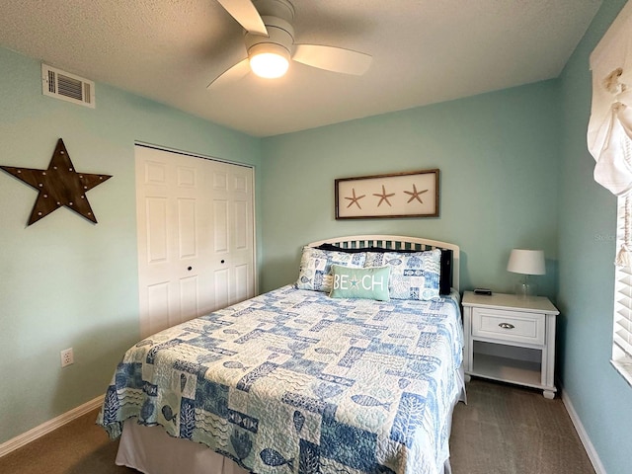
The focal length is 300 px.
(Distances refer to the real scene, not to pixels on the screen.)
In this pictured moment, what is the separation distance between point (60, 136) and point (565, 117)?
3.55 metres

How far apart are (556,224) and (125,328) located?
11.7 feet

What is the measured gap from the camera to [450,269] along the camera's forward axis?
2.70m

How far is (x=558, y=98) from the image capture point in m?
2.34

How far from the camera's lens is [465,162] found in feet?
8.89

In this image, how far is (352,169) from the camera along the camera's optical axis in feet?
10.6

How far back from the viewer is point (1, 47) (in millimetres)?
1758

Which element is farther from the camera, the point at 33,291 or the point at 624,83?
the point at 33,291

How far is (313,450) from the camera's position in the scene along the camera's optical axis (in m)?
1.03

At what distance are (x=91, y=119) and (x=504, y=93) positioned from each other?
10.7ft

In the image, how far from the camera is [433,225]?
113 inches

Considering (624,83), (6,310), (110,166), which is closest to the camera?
(624,83)

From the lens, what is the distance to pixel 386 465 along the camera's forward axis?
92cm

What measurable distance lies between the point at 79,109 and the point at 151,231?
102cm

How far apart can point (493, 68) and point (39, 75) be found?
305 centimetres

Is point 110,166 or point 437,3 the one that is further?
point 110,166

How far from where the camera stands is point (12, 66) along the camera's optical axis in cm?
180

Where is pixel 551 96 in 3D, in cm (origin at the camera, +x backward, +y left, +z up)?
(-238, -187, 112)

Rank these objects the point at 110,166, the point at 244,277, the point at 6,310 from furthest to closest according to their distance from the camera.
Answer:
1. the point at 244,277
2. the point at 110,166
3. the point at 6,310

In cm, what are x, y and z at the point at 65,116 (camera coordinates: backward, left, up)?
(-205, 171, 83)

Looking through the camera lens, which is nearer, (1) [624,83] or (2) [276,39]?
(1) [624,83]

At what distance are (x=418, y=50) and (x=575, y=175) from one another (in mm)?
1312

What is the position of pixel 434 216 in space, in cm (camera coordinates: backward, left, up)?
(-283, -112, 19)
